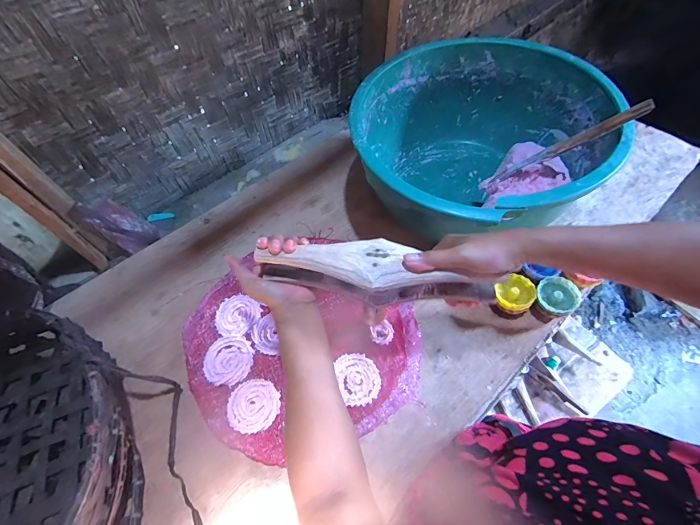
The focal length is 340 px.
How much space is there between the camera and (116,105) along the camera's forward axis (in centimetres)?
64.7

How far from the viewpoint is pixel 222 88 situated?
0.759m

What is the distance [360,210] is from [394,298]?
0.336 meters

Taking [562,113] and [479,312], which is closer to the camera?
[479,312]

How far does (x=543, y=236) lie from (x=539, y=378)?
88.6 cm

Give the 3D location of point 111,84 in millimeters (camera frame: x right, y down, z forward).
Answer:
(-439, -327, 621)

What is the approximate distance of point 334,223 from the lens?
69.7 centimetres

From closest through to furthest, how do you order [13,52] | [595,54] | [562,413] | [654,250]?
[654,250]
[13,52]
[562,413]
[595,54]

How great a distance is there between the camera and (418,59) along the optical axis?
671 mm

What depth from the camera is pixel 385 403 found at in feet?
1.644

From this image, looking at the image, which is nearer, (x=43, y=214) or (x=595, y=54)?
(x=43, y=214)

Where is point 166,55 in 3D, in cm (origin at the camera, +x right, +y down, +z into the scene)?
(-35.0, -39.5, 64.5)

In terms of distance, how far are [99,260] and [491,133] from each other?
2.963 ft

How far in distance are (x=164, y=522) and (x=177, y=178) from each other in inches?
26.83

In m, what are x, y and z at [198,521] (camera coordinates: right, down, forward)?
(-0.197, 0.337, 0.441)

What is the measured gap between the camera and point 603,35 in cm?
147.3

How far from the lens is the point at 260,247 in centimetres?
40.9

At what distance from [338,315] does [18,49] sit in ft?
2.094

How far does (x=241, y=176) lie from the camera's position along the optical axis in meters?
0.891

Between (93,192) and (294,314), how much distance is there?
58.9cm

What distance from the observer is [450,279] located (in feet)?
1.257

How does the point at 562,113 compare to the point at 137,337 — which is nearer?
the point at 137,337

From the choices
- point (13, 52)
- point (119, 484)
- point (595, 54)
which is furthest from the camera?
point (595, 54)
